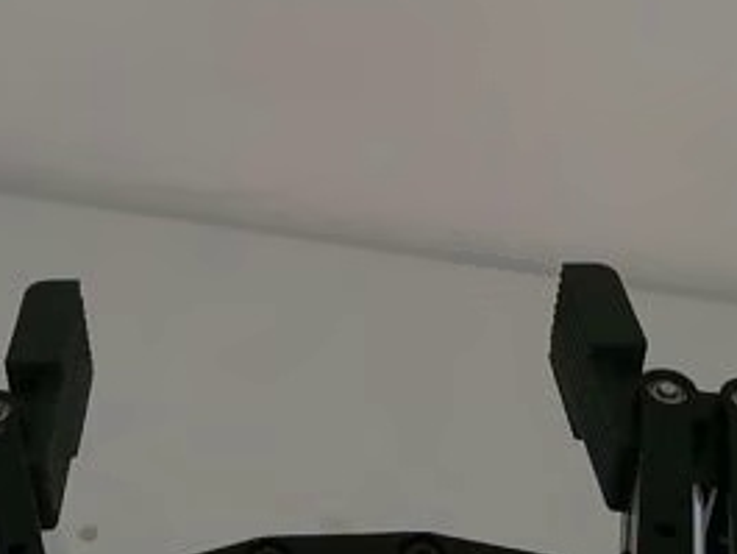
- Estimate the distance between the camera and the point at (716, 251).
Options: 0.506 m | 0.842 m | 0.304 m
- 0.506 m
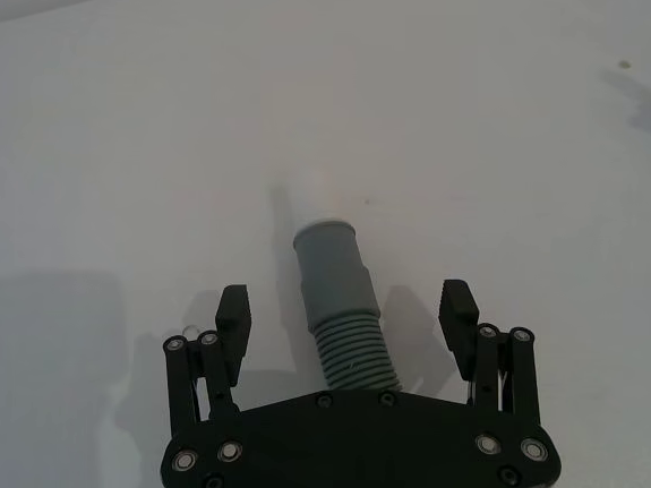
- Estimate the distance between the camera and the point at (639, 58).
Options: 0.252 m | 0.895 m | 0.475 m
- 0.252 m
